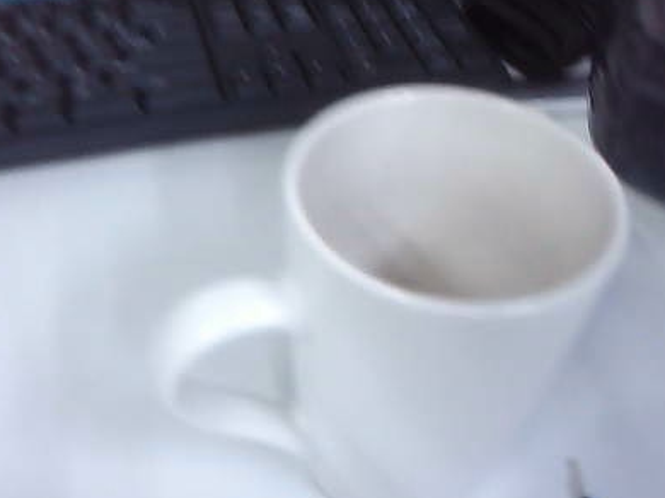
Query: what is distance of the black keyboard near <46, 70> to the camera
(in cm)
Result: approx. 38 cm
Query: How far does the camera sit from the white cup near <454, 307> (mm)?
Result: approx. 164 mm
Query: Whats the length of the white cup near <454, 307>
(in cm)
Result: approx. 13 cm
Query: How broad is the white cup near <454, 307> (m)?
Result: approx. 0.08 m
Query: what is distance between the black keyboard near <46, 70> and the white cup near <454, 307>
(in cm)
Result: approx. 30 cm
